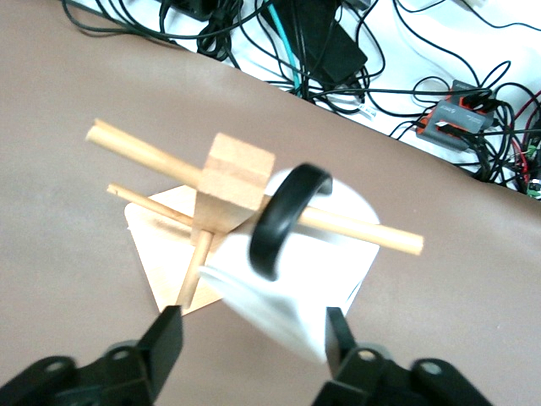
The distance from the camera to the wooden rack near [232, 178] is thirteen centimetres.
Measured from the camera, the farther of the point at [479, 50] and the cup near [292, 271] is the point at [479, 50].
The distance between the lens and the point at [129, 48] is forty-seven centimetres.
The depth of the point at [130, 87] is forty-six centimetres.
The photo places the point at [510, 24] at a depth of sixty-eight centimetres.
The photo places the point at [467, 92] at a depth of fifty-three centimetres.
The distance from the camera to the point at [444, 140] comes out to fifty-seven centimetres.
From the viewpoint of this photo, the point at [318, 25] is fifty-four centimetres away.
